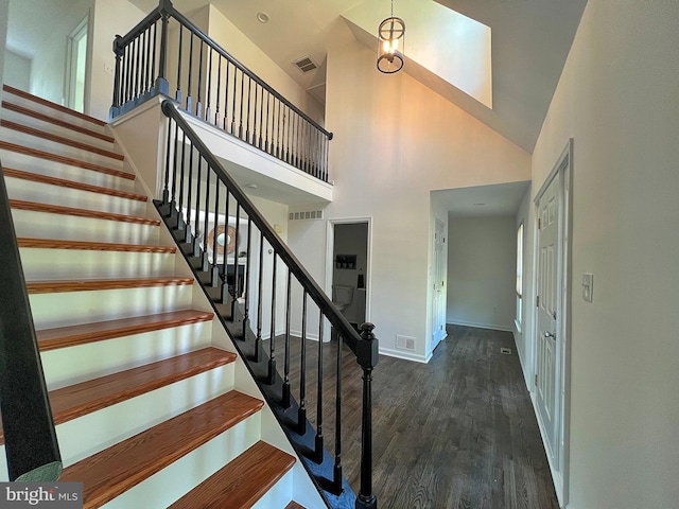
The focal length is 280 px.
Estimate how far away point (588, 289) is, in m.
1.246
